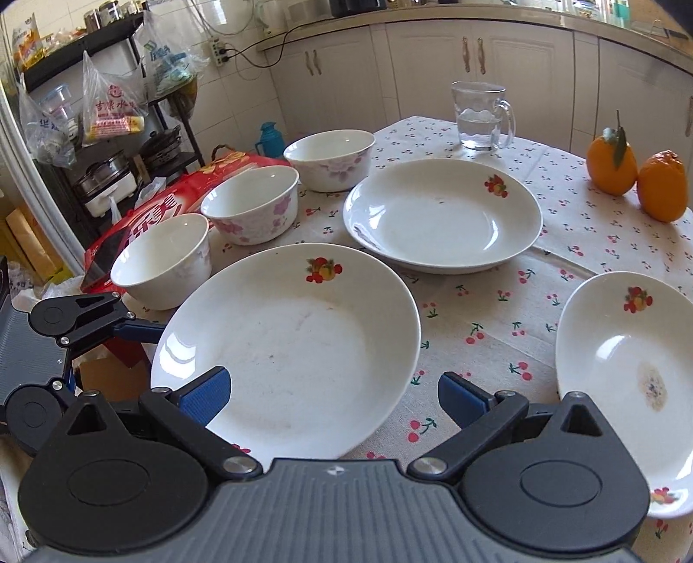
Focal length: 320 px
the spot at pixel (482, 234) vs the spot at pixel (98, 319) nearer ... spot at pixel (98, 319)
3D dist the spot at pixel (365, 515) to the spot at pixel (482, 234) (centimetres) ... 29
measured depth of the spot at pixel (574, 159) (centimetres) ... 36
